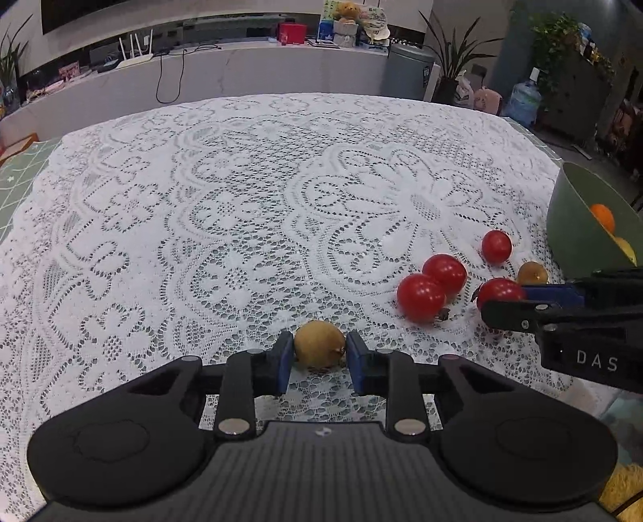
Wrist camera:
Depth estimate for the point at column 238, row 215, please. (in meters) Digits only. Answer: 0.233
Determine the distance from the point at column 523, row 186 to the point at column 545, row 323. (in meters) Digits only. Answer: 0.324
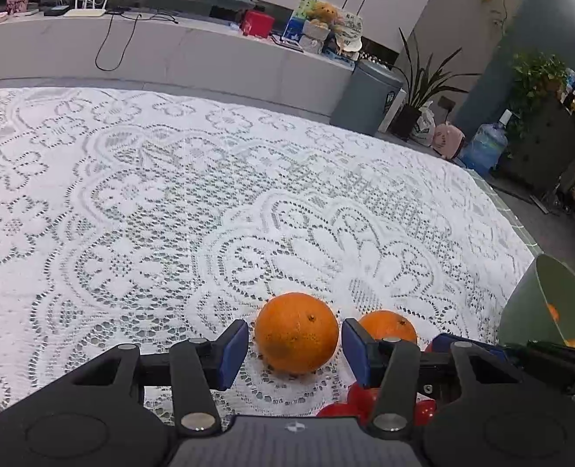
Depth estimate for the point at column 82, row 103, please. (in meters) Digits only. Answer: 0.313
Determine the distance from the point at column 243, row 409 to the point at column 498, row 145. (in meters) Digits only. Answer: 2.621
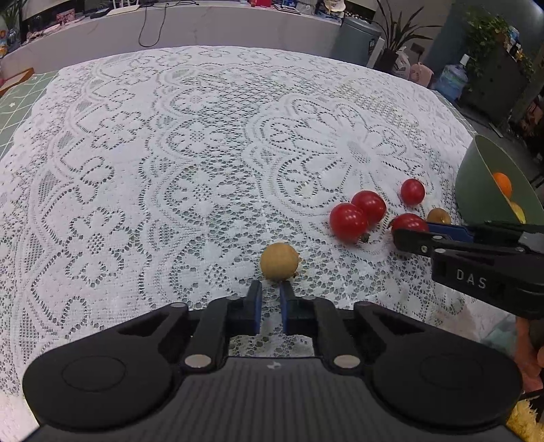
Depth estimate for the point at column 311, row 429, please. (in meters) Digits only. Answer: 0.038
Determine the distance from the point at column 55, row 257 to the point at column 344, row 124. (in meters) Digits only. Answer: 0.347
